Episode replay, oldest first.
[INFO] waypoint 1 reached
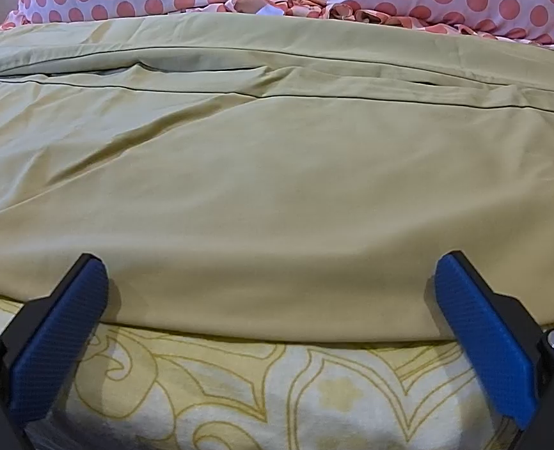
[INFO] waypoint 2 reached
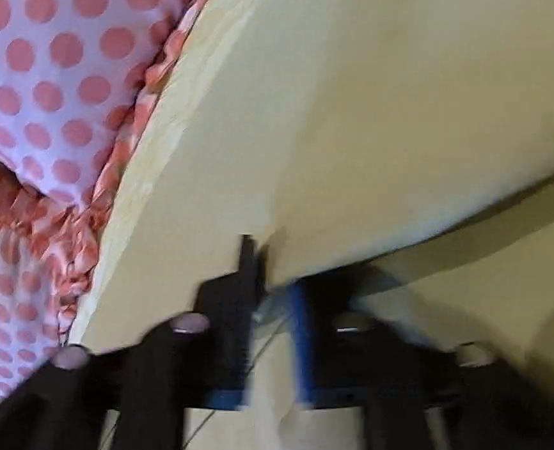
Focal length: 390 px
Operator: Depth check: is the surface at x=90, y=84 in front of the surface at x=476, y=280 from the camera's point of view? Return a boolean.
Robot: False
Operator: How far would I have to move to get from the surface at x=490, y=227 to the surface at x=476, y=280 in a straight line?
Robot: Close to 1.2cm.
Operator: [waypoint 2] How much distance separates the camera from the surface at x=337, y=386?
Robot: I'd say 6.9cm.
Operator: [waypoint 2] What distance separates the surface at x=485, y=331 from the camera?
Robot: Estimated at 7.5cm.
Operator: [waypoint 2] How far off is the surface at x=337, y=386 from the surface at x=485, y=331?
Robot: 3.5cm
